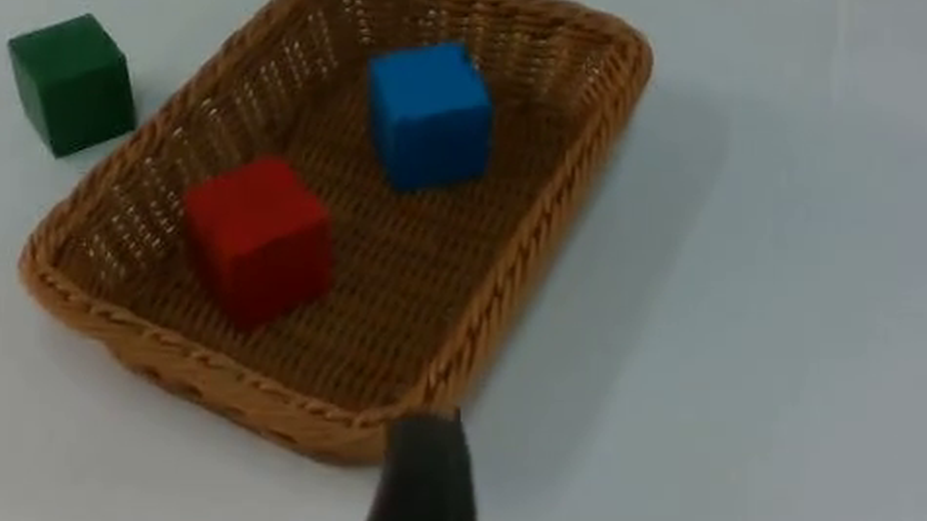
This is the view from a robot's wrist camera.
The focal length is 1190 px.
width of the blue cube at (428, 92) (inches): 2.3
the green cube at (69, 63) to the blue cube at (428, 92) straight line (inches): 7.4
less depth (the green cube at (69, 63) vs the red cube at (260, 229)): red cube
